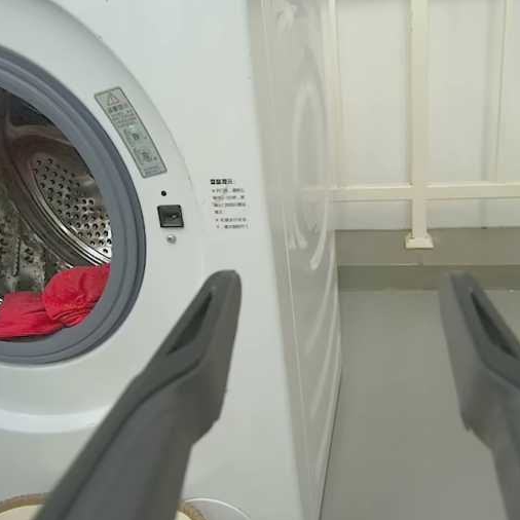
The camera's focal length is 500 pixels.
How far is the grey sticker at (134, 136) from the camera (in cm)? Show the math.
Real size ~ 8.2 cm
Opposite edges: (107, 90), (157, 174)
Size in pixels = sqrt((157 - 107)**2 + (174 - 90)**2) = 98 px
Distance from the camera = focal length * real size / size in pixels = 500 * 8.2 / 98 = 41.8 cm
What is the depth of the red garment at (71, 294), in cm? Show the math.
Real size ~ 6.3 cm
Opposite edges: (59, 319), (85, 267)
Size in pixels = sqrt((85 - 59)**2 + (319 - 267)**2) = 58 px
Distance from the camera = focal length * real size / size in pixels = 500 * 6.3 / 58 = 54.3 cm
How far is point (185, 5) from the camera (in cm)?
37.9
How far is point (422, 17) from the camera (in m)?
1.06
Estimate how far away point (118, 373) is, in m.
0.52
